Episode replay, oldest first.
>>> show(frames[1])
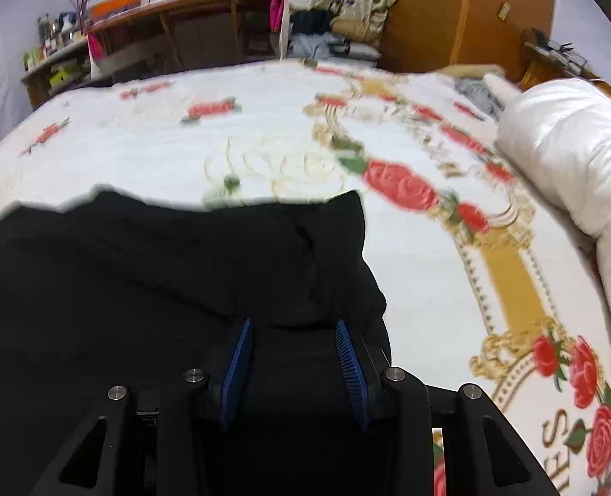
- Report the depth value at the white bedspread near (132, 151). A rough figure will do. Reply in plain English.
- It's about 12 inches away.
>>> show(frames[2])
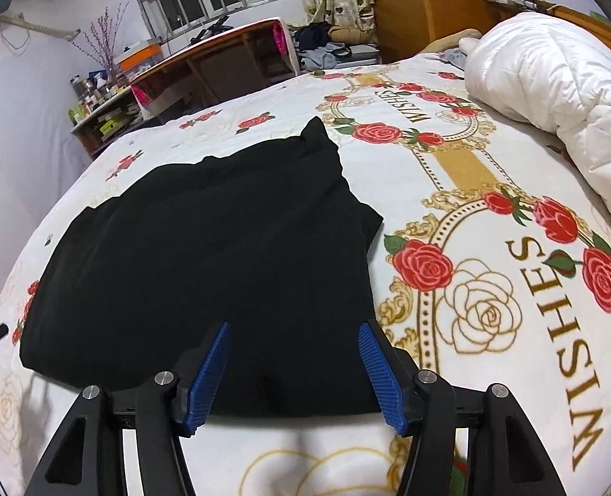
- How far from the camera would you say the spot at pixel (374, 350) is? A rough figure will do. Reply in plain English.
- 4 inches, roughly.
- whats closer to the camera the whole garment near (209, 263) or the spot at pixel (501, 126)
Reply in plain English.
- Pretty sure it's the whole garment near (209, 263).
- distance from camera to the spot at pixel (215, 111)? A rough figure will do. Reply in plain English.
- About 34 inches from the camera.
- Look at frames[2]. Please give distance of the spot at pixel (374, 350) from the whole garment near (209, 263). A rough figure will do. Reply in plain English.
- The distance is about 6 inches.
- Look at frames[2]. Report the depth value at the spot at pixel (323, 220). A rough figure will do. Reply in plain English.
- Around 9 inches.
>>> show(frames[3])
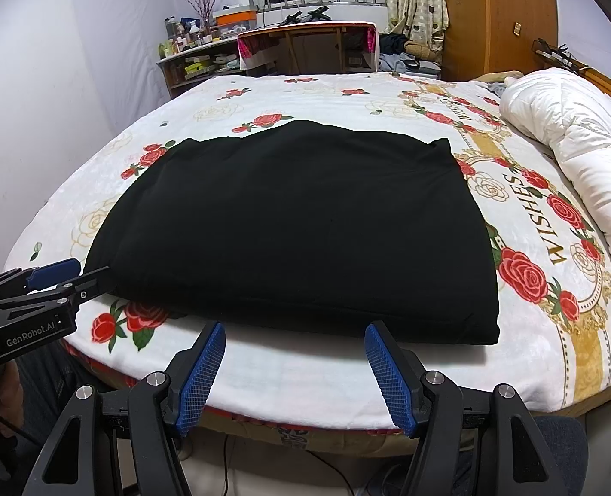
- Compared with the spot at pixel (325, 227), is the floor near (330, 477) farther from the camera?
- Yes.
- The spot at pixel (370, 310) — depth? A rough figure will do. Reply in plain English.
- Its depth is about 8 inches.
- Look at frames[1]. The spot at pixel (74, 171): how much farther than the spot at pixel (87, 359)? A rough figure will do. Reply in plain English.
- Depth difference is 7 inches.
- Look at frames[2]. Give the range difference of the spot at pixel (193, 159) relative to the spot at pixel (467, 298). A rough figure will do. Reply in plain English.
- by 14 inches
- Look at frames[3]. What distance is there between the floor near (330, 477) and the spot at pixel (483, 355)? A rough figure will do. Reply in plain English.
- About 16 inches, straight-line.
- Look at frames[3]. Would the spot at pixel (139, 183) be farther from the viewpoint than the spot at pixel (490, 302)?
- Yes.
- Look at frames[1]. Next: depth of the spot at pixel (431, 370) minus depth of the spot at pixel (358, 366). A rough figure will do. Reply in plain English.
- By about 3 inches.
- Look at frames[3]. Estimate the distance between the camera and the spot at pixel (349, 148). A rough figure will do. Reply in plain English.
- Around 13 inches.
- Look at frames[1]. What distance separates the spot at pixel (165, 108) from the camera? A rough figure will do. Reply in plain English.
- Maybe 17 inches.
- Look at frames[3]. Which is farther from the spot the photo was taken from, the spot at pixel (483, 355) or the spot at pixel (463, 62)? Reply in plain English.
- The spot at pixel (463, 62) is the more distant one.
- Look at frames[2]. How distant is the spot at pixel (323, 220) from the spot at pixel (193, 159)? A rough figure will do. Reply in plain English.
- I get 19 inches.
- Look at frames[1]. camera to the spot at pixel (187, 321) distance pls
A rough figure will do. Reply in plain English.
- It's about 5 inches away.
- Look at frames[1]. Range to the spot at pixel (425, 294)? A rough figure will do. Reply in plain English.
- It's 8 inches away.
